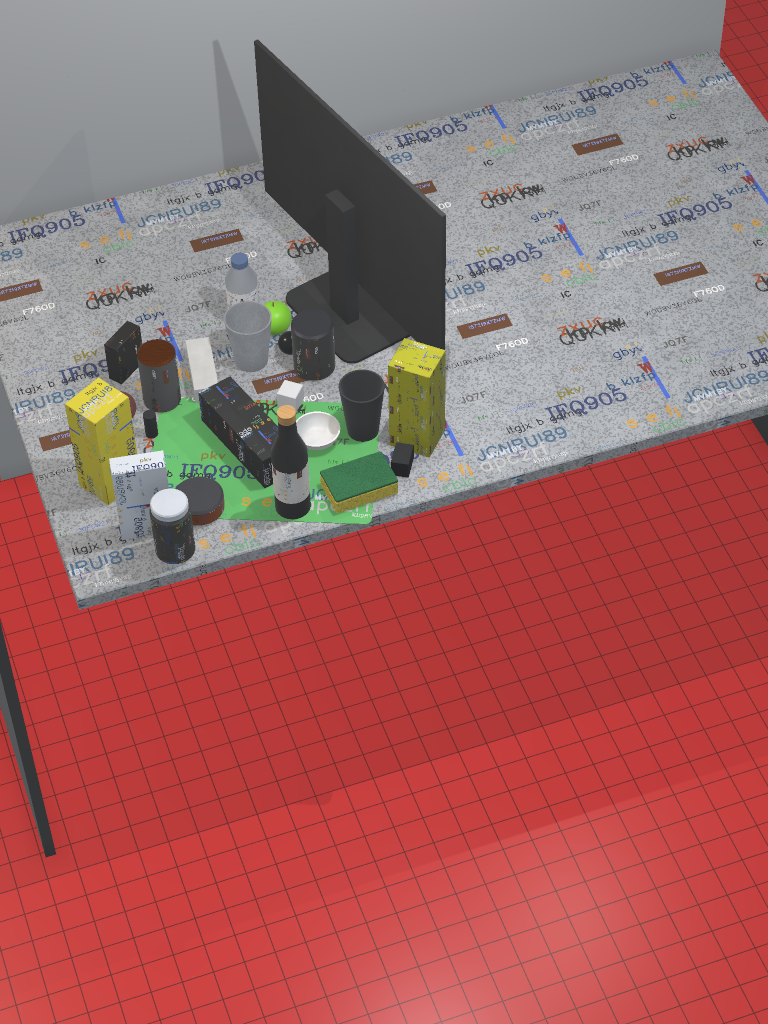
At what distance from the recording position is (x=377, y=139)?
14.283ft

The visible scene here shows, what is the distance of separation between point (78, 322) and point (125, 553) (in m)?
0.555

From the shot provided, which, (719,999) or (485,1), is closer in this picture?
(719,999)

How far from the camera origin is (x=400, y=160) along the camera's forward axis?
14.148 ft

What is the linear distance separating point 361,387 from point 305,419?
113mm

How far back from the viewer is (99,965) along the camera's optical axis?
3970mm

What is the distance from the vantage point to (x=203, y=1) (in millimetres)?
3996

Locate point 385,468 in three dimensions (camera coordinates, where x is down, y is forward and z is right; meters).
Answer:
(-0.073, 3.753, 0.003)

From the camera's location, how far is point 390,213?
12.181ft

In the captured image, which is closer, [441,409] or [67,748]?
[441,409]

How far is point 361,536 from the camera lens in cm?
460.2

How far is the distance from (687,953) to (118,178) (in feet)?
5.825

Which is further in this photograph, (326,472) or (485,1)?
(485,1)

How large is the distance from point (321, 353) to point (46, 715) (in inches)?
38.12

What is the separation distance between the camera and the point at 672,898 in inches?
159.05

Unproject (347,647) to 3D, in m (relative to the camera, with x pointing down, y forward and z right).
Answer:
(0.268, 4.418, -0.072)

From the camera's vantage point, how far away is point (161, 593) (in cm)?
451.3
